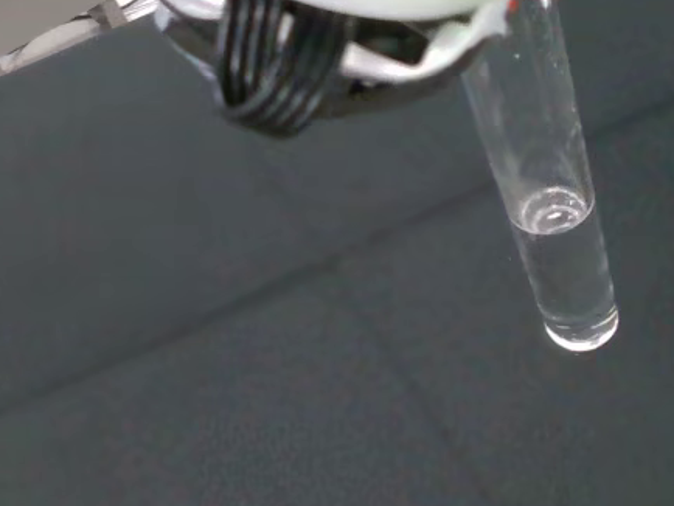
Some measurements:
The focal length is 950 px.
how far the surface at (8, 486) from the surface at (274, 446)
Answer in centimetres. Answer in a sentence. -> Going straight from the surface at (8, 486) to the surface at (274, 446) covers 13.7 cm.
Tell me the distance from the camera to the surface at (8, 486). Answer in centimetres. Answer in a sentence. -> The camera sees the surface at (8, 486) at a depth of 47.0 cm.
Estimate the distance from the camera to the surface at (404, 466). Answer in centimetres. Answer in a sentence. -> The surface at (404, 466) appears at a camera distance of 44.0 cm.
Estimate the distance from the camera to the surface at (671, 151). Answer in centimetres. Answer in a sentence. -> The z-distance from the camera to the surface at (671, 151) is 55.2 cm.
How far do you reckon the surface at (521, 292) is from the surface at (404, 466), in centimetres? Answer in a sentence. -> Between the surface at (521, 292) and the surface at (404, 466), the distance is 11.8 cm.
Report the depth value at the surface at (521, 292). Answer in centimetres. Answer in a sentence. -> Seen from the camera, the surface at (521, 292) lies at a depth of 49.9 cm.
